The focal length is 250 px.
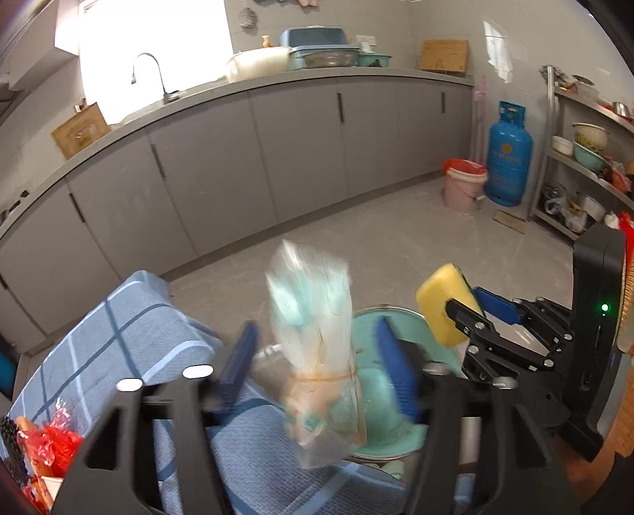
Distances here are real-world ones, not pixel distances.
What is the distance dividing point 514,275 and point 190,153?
1449 millimetres

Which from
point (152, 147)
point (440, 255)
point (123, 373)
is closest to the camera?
point (123, 373)

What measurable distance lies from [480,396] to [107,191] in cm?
114.4

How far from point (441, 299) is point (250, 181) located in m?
0.974

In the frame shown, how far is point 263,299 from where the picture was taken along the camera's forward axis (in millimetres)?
947

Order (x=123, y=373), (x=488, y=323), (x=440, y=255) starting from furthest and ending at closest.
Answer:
(x=440, y=255) → (x=123, y=373) → (x=488, y=323)

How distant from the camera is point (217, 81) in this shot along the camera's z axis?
109.6 centimetres

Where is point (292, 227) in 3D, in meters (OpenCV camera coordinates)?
(-0.122, -0.154, 1.253)

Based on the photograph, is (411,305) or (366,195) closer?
(411,305)

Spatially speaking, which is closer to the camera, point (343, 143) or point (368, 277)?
point (368, 277)

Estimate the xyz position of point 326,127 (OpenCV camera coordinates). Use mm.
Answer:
(43, -596, 1023)

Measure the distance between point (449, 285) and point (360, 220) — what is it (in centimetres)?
110.2

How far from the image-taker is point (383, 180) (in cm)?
134.8

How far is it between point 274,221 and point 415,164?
0.952 metres

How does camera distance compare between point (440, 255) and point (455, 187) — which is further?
point (455, 187)

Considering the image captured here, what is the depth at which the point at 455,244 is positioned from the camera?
3.389 feet

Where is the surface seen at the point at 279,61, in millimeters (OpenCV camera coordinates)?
(-153, -821, 787)

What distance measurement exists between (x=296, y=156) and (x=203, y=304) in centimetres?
76.2

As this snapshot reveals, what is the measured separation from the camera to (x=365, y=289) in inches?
36.03

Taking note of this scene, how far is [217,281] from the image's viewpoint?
1054 mm

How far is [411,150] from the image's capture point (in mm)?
1314

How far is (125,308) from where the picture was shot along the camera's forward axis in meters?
0.288

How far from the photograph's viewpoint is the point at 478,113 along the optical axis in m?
1.261
